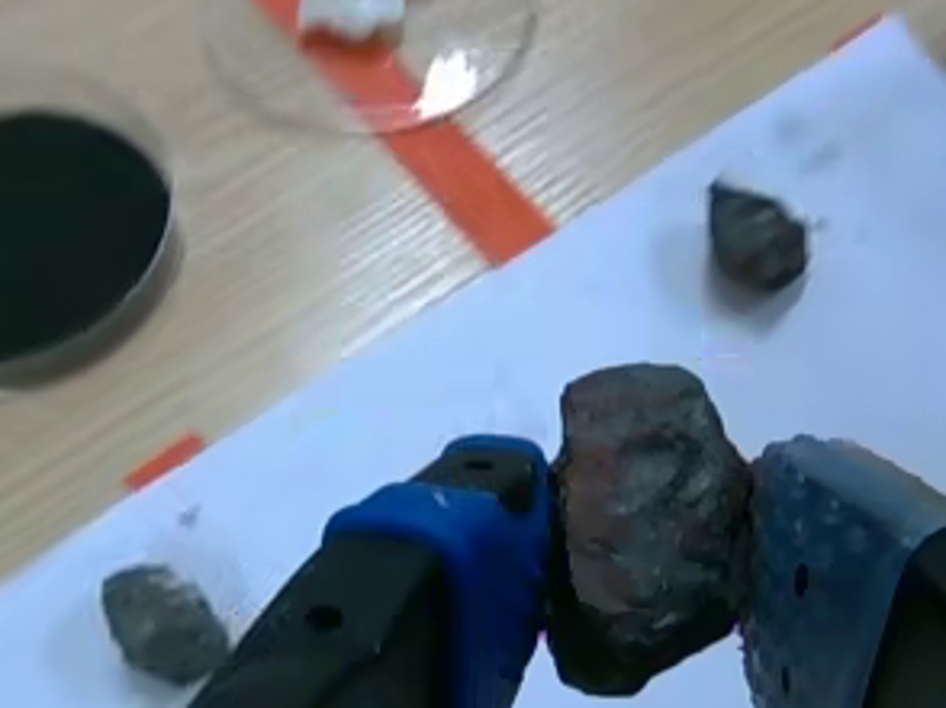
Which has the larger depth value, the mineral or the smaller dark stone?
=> The smaller dark stone
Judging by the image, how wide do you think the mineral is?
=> Approx. 23 millimetres
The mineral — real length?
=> Approx. 38 millimetres
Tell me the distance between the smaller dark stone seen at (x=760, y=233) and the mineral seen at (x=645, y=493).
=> Approx. 166 millimetres
